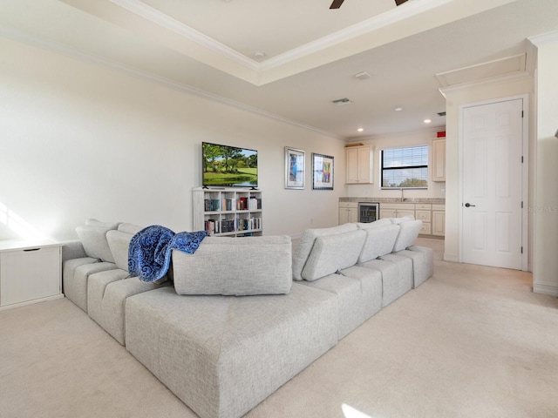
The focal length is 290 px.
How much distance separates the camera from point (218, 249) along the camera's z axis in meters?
1.81

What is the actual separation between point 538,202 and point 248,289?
3295mm

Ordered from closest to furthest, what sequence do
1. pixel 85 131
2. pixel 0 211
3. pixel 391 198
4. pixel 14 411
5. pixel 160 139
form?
1. pixel 14 411
2. pixel 0 211
3. pixel 85 131
4. pixel 160 139
5. pixel 391 198

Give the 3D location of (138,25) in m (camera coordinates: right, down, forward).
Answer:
(-1.50, -1.96, 3.14)

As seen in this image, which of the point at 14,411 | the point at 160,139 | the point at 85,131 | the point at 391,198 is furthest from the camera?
the point at 391,198

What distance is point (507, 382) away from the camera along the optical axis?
5.41 feet

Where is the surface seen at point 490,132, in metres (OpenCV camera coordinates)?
(3.06, -1.11, 4.27)

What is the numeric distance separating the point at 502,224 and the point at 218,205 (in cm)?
429

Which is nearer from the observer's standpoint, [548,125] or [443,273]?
[548,125]

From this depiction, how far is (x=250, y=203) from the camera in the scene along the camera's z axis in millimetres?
5480

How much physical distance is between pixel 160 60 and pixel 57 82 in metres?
1.19

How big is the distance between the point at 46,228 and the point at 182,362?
2.96 meters

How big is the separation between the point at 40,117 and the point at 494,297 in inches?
206

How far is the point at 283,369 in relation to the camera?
1566 mm

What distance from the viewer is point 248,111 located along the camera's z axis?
5711mm

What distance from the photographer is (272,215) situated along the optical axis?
6305 millimetres

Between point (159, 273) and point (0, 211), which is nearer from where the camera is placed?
point (159, 273)

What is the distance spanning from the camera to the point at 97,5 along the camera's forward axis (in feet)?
9.35

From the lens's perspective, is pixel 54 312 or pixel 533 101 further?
pixel 533 101

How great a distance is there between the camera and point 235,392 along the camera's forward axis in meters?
1.32

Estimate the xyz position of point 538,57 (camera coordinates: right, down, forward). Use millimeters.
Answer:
(2794, -1630, 3176)

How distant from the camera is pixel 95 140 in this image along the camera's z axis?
371cm

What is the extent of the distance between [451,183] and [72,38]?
5342 millimetres
